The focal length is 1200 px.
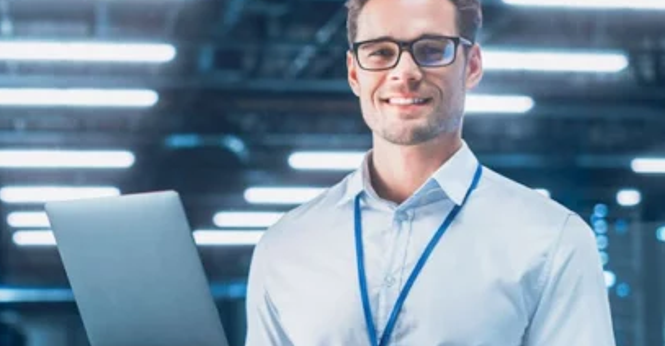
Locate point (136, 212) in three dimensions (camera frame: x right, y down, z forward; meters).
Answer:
(-0.23, 0.05, 1.40)

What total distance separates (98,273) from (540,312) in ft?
1.72

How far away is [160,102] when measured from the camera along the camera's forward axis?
38.9ft

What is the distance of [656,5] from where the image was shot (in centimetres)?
742

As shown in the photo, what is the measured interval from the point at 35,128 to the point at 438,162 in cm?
1095

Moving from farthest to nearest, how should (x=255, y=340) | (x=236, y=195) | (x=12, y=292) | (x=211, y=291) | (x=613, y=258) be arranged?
1. (x=12, y=292)
2. (x=236, y=195)
3. (x=613, y=258)
4. (x=255, y=340)
5. (x=211, y=291)

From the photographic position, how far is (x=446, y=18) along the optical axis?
1457 mm

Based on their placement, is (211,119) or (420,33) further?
(211,119)

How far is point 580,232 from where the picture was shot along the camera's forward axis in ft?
4.69

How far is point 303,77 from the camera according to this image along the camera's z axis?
11.9m

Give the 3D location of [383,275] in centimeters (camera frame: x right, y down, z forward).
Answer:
(6, 13, 150)

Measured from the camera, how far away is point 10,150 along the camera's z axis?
12.0 metres

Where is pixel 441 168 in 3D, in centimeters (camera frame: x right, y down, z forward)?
(13, 0, 149)

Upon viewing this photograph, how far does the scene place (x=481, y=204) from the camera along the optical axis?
1.51 m

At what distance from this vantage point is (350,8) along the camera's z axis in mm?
1504

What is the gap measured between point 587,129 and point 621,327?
585 cm

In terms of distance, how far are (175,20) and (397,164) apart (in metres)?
9.78

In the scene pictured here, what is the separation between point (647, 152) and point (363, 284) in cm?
956

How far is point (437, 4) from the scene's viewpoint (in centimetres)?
146

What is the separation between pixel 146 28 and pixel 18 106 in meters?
1.95

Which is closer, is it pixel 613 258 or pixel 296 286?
pixel 296 286

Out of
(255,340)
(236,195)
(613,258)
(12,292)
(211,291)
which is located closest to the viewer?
(211,291)

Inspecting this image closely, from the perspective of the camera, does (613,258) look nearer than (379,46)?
No
